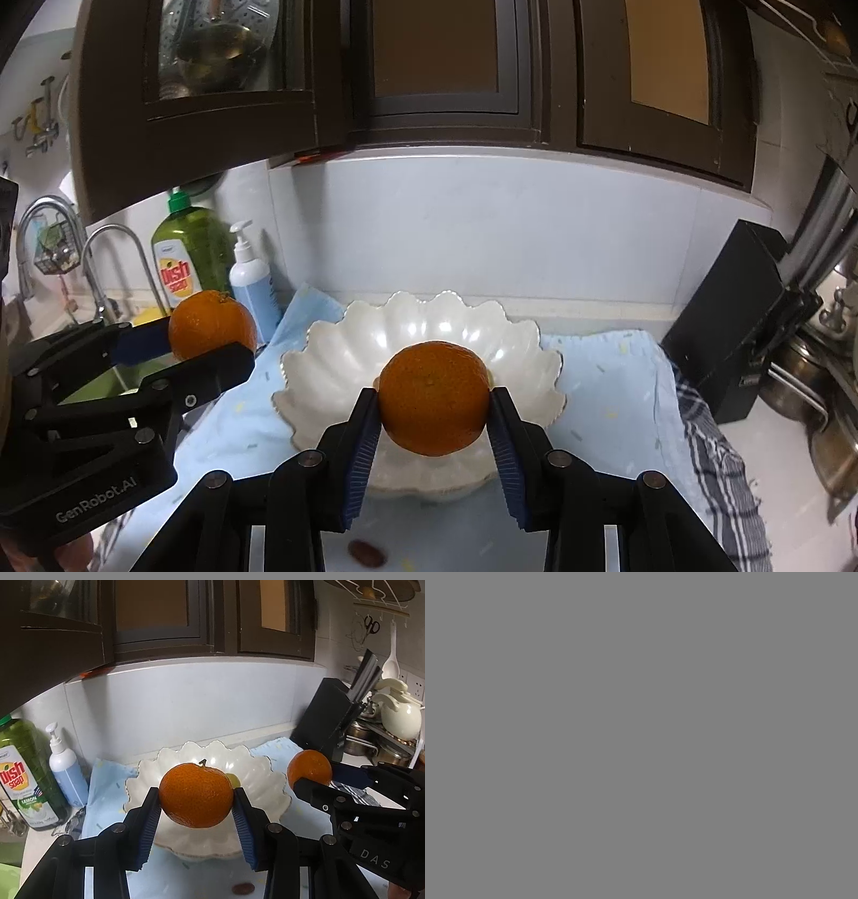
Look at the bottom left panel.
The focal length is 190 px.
Operator: Ignore everything else; how wide is the round orange mandarin at column 196, row 795?
Robot: Around 1.8 inches across.
Operator: How far does the camera sit from the round orange mandarin at column 196, row 795?
Robot: 3.9 inches.
